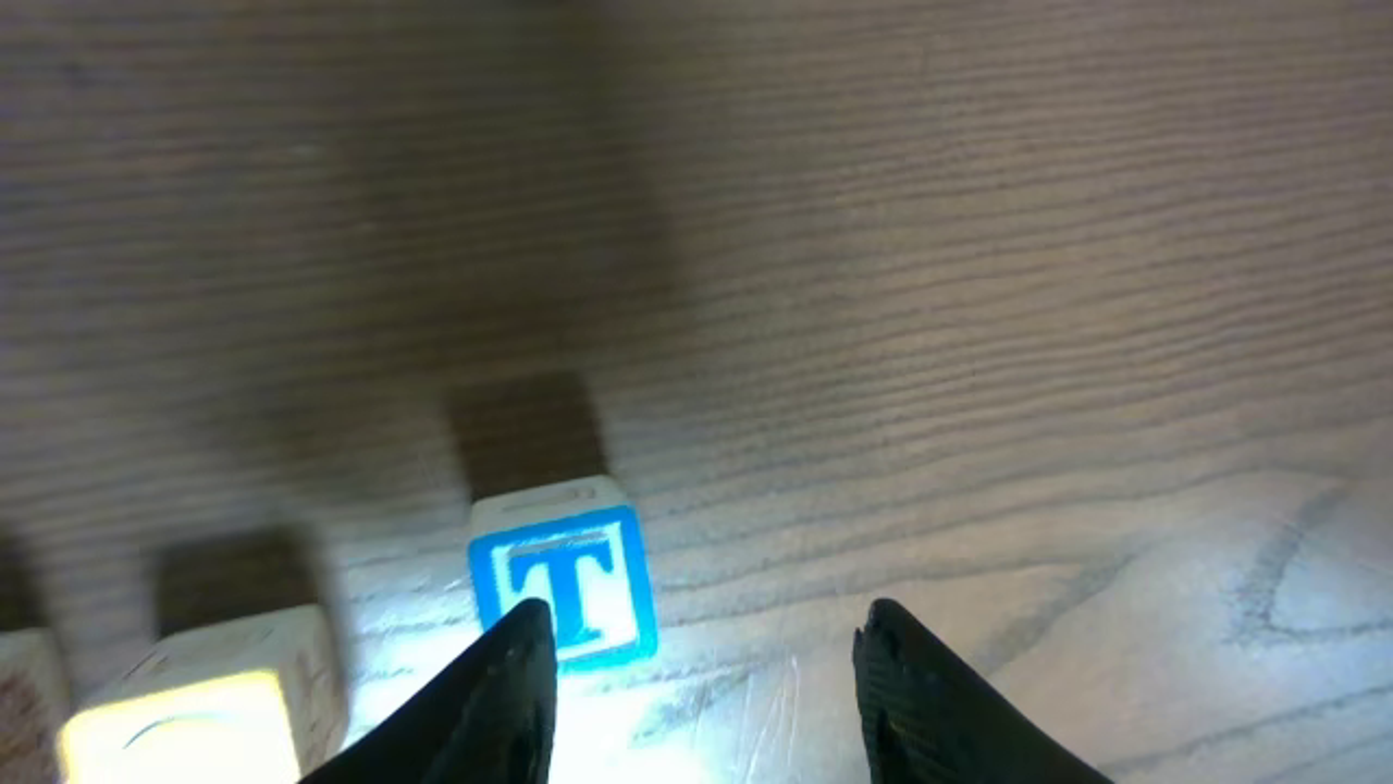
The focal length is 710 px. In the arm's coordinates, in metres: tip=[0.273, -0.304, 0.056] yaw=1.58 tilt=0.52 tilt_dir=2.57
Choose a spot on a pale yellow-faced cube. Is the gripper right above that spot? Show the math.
Pale yellow-faced cube: pixel (220, 715)
Where the gripper would land: (640, 574)
Offset right in the picture ~ -0.066 m
Offset up in the picture ~ -0.017 m
Picture right, in the arm's axes = (cos(yaw), sin(yaw)) = (cos(1.58), sin(1.58)) = (-0.009, 1.000)
Picture up, in the arm's axes = (-sin(yaw), cos(yaw)) = (-1.000, -0.009)
Move = offset right * picture right + offset up * picture up = -0.066 * (-0.009, 1.000) + (-0.017) * (-1.000, -0.009) = (0.018, -0.066) m
Goal = tip + move = (0.273, -0.304) + (0.018, -0.066) = (0.291, -0.370) m
Length of the move = sqrt(0.018**2 + (-0.066)**2) = 0.068 m
Lined up (within 0.02 m)? 0.068 >= 0.02, so no
